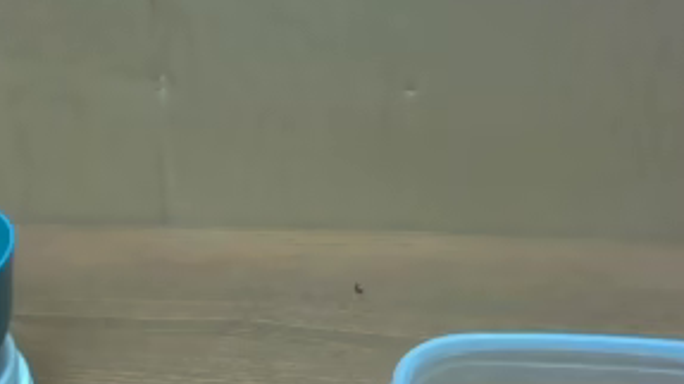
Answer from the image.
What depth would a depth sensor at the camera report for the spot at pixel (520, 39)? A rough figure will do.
58 centimetres
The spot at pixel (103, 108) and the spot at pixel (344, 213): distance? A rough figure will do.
21 centimetres
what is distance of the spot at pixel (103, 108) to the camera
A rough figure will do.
61 centimetres
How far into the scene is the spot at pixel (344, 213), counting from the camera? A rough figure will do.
63 centimetres
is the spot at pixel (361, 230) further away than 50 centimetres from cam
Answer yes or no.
Yes
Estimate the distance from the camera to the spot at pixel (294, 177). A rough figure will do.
62 centimetres
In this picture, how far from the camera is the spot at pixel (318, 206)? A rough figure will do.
63 centimetres
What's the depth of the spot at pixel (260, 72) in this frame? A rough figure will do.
59 centimetres
